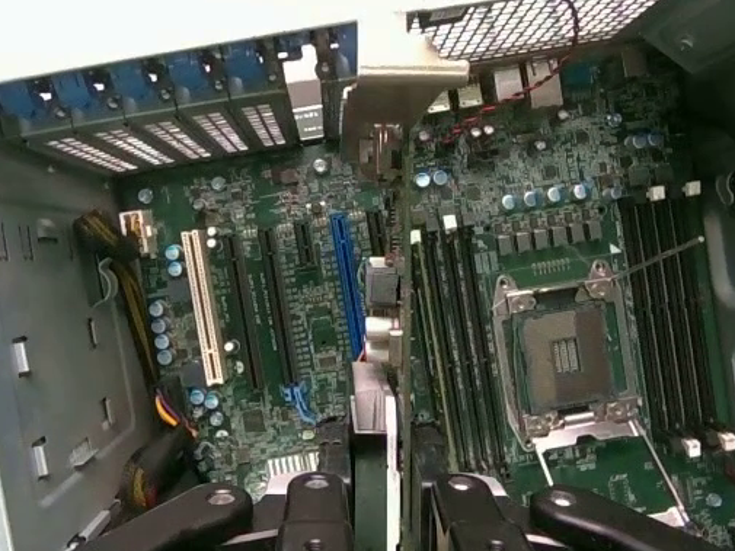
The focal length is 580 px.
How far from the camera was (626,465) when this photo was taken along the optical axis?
33.9cm

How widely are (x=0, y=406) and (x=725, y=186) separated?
356 mm

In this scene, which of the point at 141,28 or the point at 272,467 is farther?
the point at 272,467

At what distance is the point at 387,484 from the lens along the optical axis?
0.439ft

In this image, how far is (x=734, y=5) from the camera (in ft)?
0.75

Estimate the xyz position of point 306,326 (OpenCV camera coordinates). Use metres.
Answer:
(-0.035, 0.029, 0.325)

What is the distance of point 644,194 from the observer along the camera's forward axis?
317 mm

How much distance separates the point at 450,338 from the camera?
329 mm

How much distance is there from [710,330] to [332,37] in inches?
10.90

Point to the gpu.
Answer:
(373, 524)

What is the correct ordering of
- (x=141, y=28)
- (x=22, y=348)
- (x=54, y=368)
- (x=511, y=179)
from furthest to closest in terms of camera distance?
(x=511, y=179) > (x=54, y=368) > (x=22, y=348) > (x=141, y=28)

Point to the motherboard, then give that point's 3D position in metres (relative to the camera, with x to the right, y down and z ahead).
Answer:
(269,173), at (-0.056, -0.058, 0.323)

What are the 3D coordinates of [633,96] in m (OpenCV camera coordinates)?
(0.153, -0.103, 0.333)

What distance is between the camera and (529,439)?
0.33m

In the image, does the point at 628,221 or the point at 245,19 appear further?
the point at 628,221

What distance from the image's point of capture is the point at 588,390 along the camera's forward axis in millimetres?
334

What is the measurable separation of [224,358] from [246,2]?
0.20m

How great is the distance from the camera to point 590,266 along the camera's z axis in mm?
334

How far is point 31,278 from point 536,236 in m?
0.25
